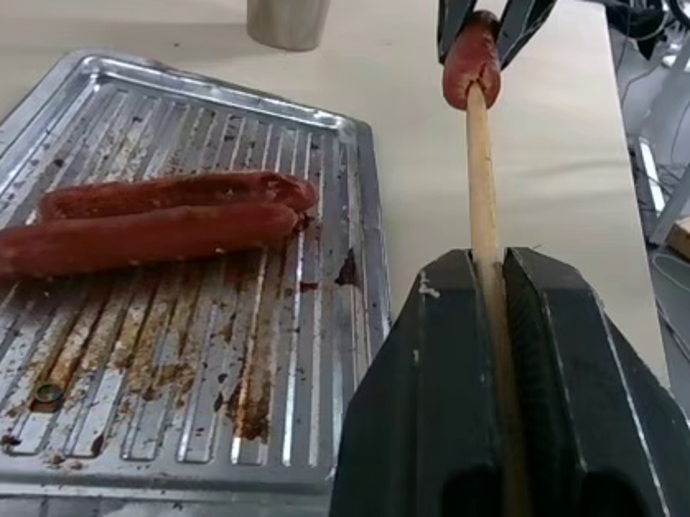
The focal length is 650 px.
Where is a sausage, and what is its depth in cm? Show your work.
Position in the image: (53, 249)
Opposite edges: (141, 213), (147, 264)
Size in pixels = sqrt((147 - 141)^2 + (264 - 213)^2) = 51 px
Physical size ≈ 1.6 cm
Depth = focal length * physical size / size in pixels = 650 * 1.6 / 51 = 20.4 cm
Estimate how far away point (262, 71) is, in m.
0.364
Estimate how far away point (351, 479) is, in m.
0.062
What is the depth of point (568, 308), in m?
0.074
